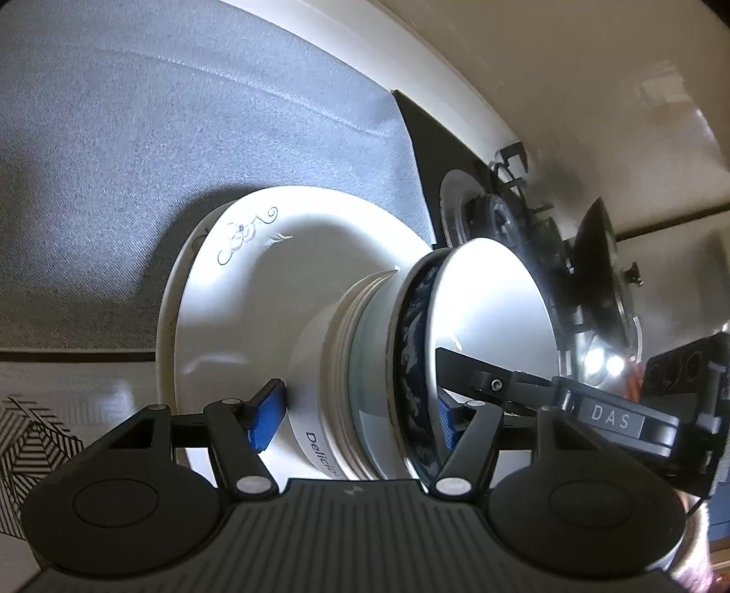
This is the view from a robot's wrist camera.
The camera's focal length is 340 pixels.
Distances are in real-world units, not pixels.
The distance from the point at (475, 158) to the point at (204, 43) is 371 millimetres.
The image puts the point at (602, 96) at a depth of 395 millimetres.
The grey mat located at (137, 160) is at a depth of 133 millimetres.
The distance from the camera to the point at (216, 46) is 170 millimetres.
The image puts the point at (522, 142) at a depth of 545 millimetres.
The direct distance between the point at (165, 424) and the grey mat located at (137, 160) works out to 131 millimetres.
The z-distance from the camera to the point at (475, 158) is 421 millimetres.
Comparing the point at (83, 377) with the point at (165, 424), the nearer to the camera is the point at (165, 424).
